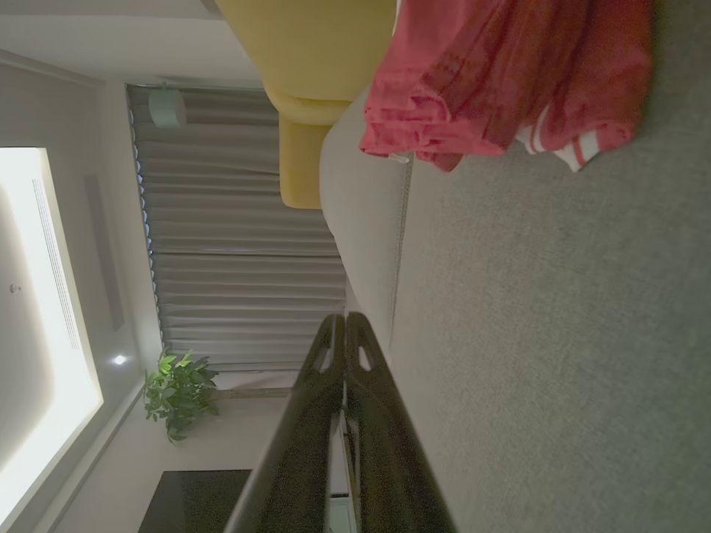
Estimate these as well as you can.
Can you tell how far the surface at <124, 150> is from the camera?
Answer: Maybe 328.9 cm.
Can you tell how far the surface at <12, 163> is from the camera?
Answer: Maybe 207.1 cm.
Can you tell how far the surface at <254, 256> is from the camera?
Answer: Maybe 381.6 cm.
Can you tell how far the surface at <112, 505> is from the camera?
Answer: Maybe 237.0 cm.
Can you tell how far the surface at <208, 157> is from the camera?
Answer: Maybe 350.3 cm.
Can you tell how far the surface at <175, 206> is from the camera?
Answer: Maybe 358.5 cm.
